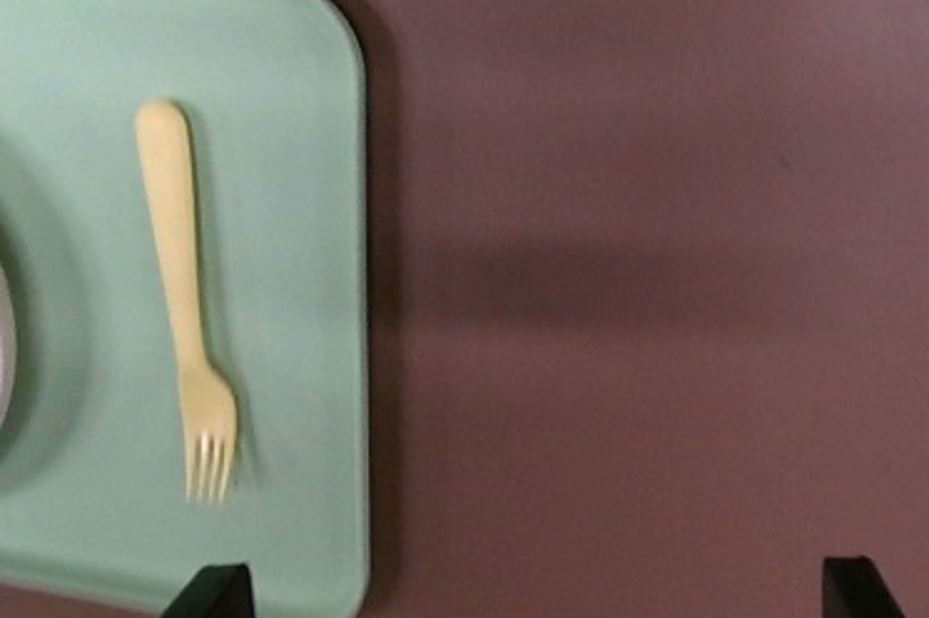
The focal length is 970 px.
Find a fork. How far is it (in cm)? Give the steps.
Location: (207, 404)
Edge pixels: (163, 102), (218, 501)
Size in pixels = sqrt((218 - 163)^2 + (501 - 102)^2) = 403 px
Real size: about 16.6 cm
Depth = focal length * real size / size in pixels = 970 * 16.6 / 403 = 40.0 cm
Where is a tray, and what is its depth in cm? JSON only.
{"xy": [18, 68], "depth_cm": 37.1}
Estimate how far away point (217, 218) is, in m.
0.369
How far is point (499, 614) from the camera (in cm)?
38.8
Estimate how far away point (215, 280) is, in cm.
37.6
